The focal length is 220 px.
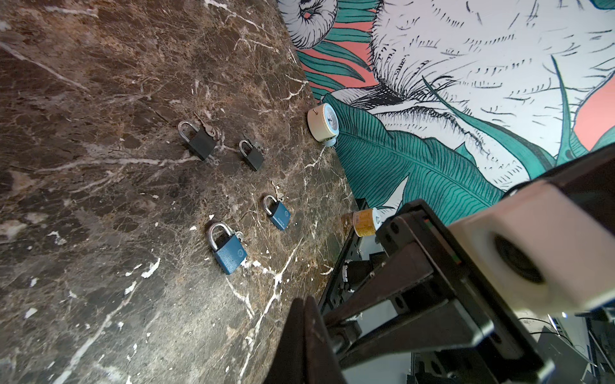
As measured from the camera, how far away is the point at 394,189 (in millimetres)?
713

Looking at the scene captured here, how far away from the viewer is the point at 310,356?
6.3cm

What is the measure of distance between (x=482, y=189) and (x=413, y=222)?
63.2cm

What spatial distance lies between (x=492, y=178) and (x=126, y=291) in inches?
30.99

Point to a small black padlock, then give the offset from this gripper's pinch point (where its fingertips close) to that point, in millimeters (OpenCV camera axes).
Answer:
[253, 157], offset (-79, -94, 271)

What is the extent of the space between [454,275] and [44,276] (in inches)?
11.48

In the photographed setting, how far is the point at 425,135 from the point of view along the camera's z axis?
0.61 m

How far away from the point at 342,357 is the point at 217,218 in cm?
23.3

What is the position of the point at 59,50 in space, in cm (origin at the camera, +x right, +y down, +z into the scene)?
(-23.1, -12.0, 20.5)

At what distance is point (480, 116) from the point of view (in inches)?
21.36

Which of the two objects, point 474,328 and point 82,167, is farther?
point 82,167

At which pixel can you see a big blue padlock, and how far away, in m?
(229,253), 0.286 m

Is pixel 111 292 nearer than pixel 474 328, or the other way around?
pixel 474 328

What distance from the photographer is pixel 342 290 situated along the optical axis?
480mm

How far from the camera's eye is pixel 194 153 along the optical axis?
0.946 ft

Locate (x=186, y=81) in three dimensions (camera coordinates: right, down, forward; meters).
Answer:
(-0.163, -0.138, 0.309)

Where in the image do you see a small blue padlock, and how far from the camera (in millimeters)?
(279, 216), 380 millimeters

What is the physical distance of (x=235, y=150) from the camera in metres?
0.35

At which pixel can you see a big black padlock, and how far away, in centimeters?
(200,144), 29.2 centimeters

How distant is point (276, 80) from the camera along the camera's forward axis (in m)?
0.50

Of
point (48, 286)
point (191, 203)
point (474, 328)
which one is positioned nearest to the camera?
point (474, 328)
